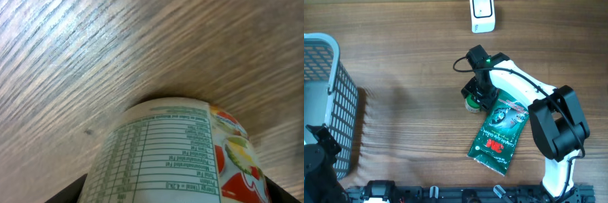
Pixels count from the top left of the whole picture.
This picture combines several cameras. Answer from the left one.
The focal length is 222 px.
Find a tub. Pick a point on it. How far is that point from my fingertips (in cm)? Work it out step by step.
Where the fingertips would meet: pixel (171, 183), depth: about 9.5 cm
Tub: pixel (174, 161), depth: about 6.4 cm
Ahead = object depth - fingertip depth = 6.4 - 9.5 = -3.1 cm
Right of the fingertips: about 0.1 cm
Down from the fingertips: about -1.8 cm
Straight-line distance = sqrt(ahead^2 + right^2 + down^2) = sqrt((-3.1)^2 + 0.1^2 + (-1.8)^2) = 3.6 cm
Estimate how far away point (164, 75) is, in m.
0.085
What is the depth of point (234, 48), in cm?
7.5
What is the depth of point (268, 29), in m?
0.070
